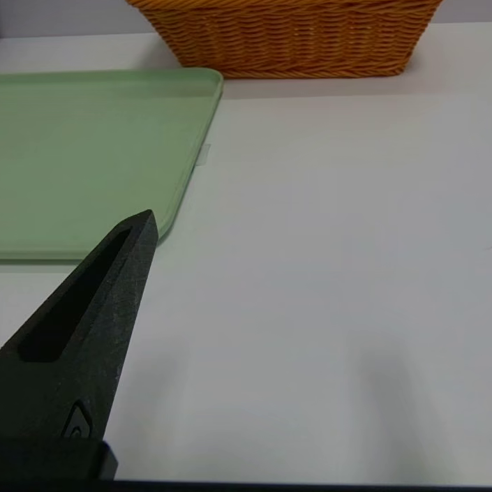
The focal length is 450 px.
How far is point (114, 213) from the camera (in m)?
0.300
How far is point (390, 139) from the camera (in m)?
0.358
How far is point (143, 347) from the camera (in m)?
0.224
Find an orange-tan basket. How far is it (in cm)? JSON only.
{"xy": [259, 33], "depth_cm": 40.9}
